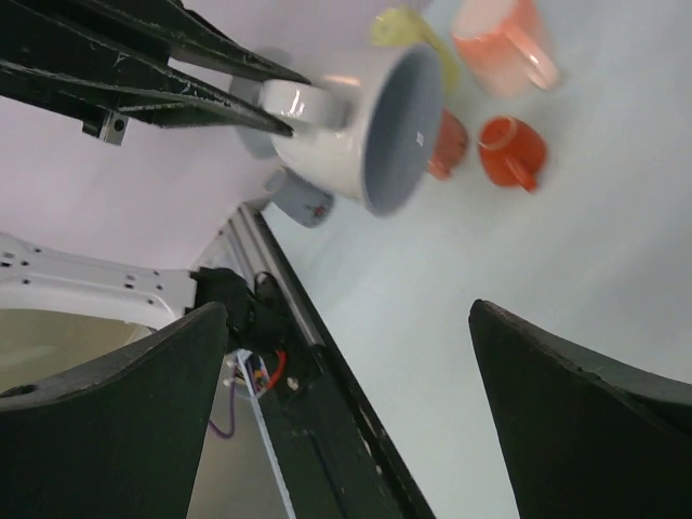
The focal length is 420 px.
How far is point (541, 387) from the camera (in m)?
0.095
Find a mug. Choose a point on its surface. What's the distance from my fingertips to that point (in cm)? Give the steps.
Where the fingertips would meet: pixel (347, 310), depth ≈ 14.9 cm
Mug: pixel (363, 121), depth ≈ 17.9 cm
Ahead = object depth − fingertip depth = 17.9 − 14.9 = 3.0 cm
Right of the fingertips ≈ 0.7 cm
Down from the fingertips ≈ -7.6 cm
Distance = √(ahead² + right² + down²) = √(3.0² + 0.7² + (-7.6)²) = 8.2 cm
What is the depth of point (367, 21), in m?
0.693
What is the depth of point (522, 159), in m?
0.408
